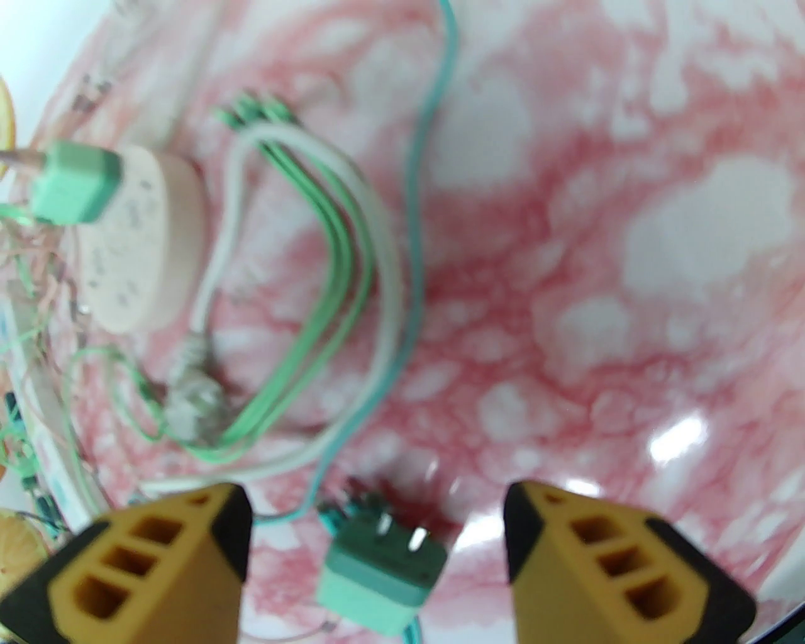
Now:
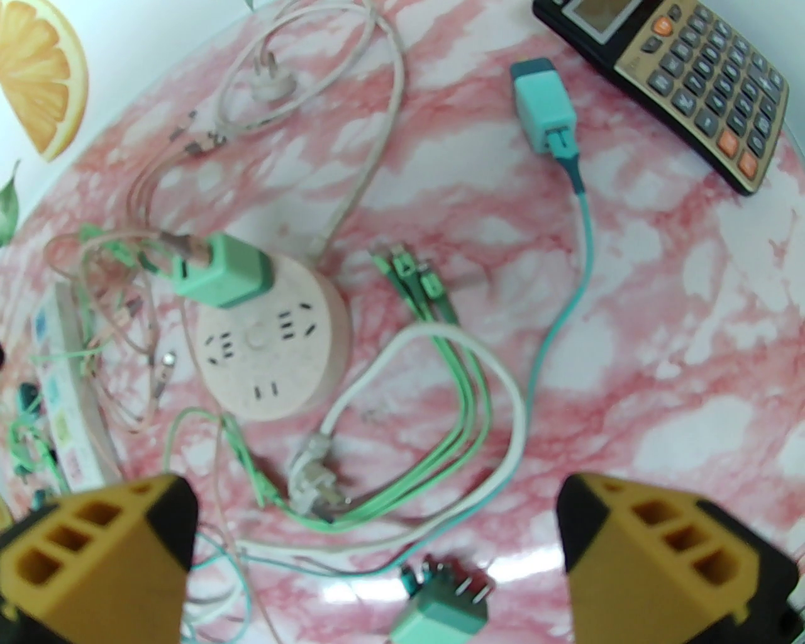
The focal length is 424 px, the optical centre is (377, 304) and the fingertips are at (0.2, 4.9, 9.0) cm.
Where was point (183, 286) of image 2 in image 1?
[34, 205]
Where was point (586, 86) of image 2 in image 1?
out of view
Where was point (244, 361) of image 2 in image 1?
[110, 270]
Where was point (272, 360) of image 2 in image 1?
[127, 257]
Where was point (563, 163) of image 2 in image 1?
out of view
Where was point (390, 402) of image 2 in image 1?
[256, 271]
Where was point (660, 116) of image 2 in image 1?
out of view
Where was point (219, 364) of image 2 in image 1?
[96, 284]
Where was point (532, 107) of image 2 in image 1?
out of view
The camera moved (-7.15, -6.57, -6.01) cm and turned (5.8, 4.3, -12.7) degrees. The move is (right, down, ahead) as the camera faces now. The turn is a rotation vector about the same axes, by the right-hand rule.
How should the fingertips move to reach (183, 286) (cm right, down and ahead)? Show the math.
Match in image 1: (34, 205)
Lens distortion: too large to triangulate
Estimated depth ≈ 20.7 cm
Right of the camera ≈ -10.3 cm
Down from the camera ≈ -1.0 cm
Offset = (right, down, depth) - fingertips = (-10.3, -1.0, 20.7) - (0.2, 4.9, 9.0) = (-10.5, -5.9, 11.7) cm
If I closed now, would that point be between the fingertips? no
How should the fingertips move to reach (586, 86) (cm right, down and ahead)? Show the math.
Match in image 1: out of view, so can't triangulate
Estimated depth ≈ 22.0 cm
Right of the camera ≈ 13.7 cm
Down from the camera ≈ -14.3 cm
Offset = (right, down, depth) - fingertips = (13.7, -14.3, 22.0) - (0.2, 4.9, 9.0) = (13.5, -19.2, 13.0) cm
If I closed now, would that point be between the fingertips? no
